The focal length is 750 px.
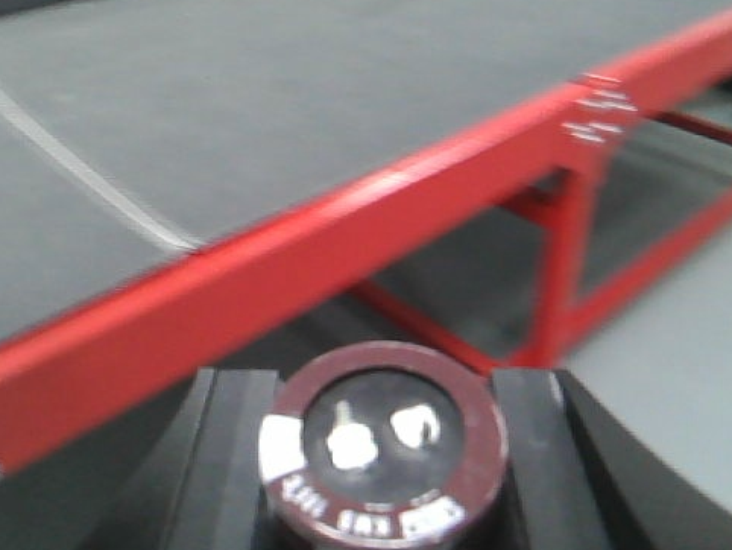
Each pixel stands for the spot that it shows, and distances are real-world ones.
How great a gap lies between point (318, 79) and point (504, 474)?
3.346ft

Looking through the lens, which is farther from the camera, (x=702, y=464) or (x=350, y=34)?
(x=702, y=464)

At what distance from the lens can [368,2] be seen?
53.02 inches

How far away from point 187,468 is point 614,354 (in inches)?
69.10

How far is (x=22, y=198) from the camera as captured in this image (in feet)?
2.45

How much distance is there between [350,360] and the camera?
10.5cm

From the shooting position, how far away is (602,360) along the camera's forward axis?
1.73 meters

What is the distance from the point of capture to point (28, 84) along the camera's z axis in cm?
103.1

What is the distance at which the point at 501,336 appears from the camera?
180.2cm

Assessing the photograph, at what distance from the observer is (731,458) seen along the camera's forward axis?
150.3 centimetres

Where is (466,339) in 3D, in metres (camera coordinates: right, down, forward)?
(0.241, 0.153, 1.798)

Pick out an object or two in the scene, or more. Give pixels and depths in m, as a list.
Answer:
- cylindrical capacitor (386, 458): 0.096 m

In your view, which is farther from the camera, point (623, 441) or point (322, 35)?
point (322, 35)

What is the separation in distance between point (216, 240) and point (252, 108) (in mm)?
375

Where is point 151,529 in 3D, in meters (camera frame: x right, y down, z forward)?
(-0.024, 0.028, 0.088)

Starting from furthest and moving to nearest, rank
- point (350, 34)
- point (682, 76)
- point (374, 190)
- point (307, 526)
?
1. point (350, 34)
2. point (682, 76)
3. point (374, 190)
4. point (307, 526)

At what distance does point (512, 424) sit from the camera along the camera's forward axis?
0.341 ft

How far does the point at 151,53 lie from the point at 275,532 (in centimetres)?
119.9
